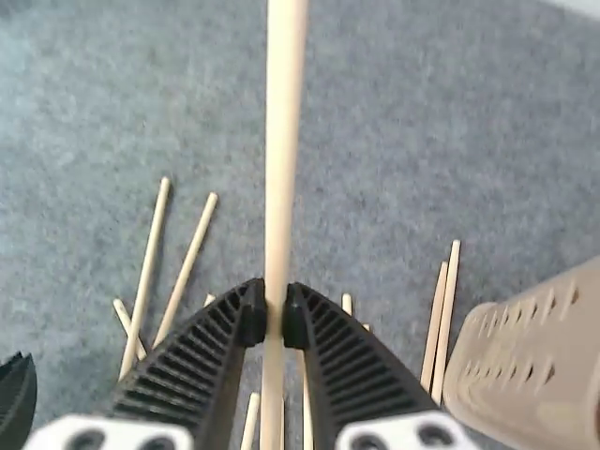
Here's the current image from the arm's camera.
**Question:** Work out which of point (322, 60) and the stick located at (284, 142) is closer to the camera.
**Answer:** stick located at (284, 142)

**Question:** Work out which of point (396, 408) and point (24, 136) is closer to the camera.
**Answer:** point (396, 408)

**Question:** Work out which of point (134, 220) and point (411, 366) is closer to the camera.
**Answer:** point (411, 366)

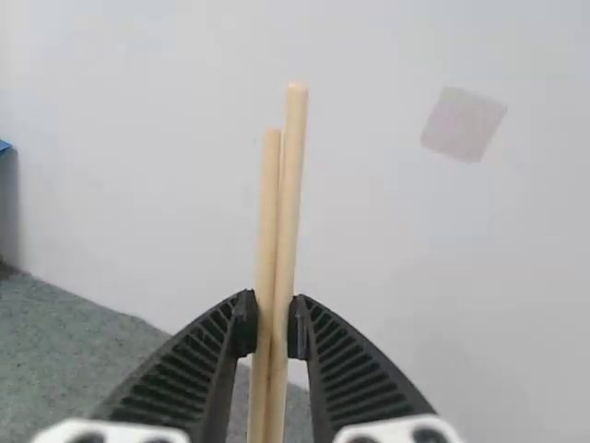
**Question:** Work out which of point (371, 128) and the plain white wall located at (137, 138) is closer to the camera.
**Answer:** point (371, 128)

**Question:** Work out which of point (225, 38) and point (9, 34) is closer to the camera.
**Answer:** point (225, 38)

